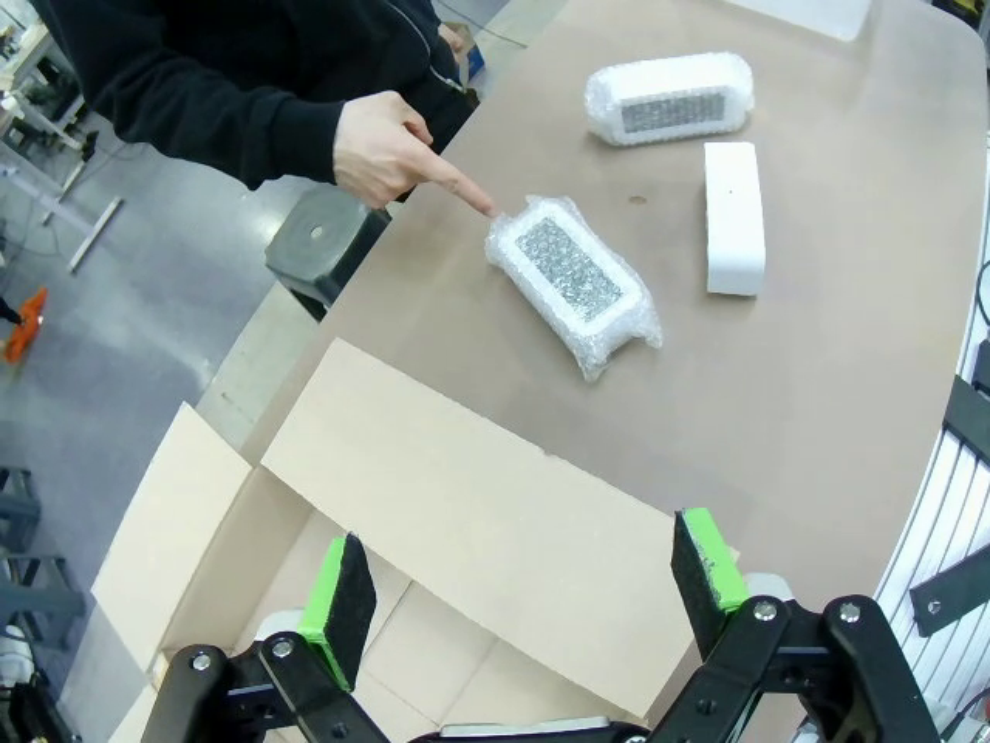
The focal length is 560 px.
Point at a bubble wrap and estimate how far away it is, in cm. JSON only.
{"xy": [579, 285], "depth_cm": 46.2}
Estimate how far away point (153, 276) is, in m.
2.080
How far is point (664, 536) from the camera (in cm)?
32.7
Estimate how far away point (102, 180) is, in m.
2.562
